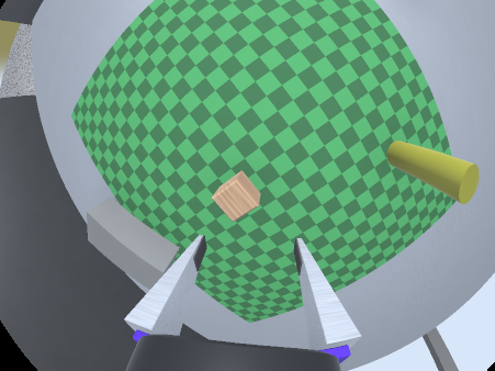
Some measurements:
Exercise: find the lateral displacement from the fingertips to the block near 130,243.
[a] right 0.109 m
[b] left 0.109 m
[b]

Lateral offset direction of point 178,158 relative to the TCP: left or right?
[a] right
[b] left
[b]

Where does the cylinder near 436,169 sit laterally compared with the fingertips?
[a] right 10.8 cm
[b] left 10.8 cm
[a]

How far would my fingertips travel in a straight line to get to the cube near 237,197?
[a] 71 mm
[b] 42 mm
[b]

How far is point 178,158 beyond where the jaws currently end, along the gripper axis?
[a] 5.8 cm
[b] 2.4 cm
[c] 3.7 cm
[b]

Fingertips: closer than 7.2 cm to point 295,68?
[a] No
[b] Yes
[a]

